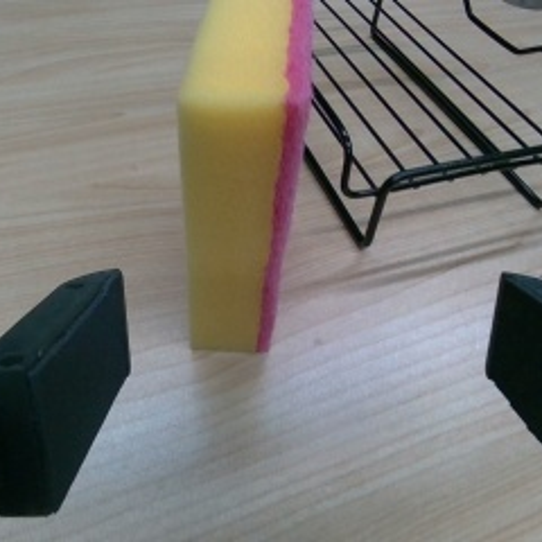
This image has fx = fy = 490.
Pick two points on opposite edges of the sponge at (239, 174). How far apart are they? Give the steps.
Physical span ≈ 2.9 cm
Edges: (181, 173), (296, 176)
Span in the image = sqrt((296 - 181)^2 + (176 - 173)^2) = 115 px
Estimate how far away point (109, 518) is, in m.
0.152
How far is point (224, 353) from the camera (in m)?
0.191
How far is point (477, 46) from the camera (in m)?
0.371
